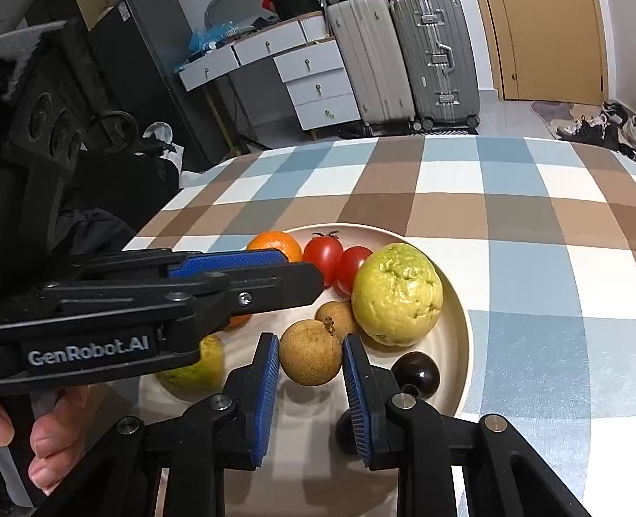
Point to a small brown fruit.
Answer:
[338,318]

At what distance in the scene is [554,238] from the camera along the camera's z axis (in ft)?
0.618

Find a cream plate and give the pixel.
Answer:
(458,318)

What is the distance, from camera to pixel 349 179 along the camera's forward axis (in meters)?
0.346

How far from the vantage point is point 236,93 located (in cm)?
202.8

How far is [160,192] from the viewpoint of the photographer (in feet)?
2.405

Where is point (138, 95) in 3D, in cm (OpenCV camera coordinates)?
(-130.1, -121.2, 174.2)

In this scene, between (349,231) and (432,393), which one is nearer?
(432,393)

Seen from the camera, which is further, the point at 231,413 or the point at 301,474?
the point at 301,474

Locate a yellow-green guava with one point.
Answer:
[396,294]

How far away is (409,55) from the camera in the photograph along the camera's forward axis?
4.287 feet

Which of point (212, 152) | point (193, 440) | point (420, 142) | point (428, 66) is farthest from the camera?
point (212, 152)

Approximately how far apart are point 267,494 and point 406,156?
0.359m

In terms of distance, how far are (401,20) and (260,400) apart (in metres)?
1.710

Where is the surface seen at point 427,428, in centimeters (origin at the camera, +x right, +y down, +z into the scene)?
(2.8, 4.2, 6.5)

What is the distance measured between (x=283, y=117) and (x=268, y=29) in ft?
2.501

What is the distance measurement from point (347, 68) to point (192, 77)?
101.5cm

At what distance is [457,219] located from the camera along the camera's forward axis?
23.9 cm

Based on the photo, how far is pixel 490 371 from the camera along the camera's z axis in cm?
14.1

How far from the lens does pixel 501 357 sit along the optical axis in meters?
0.144
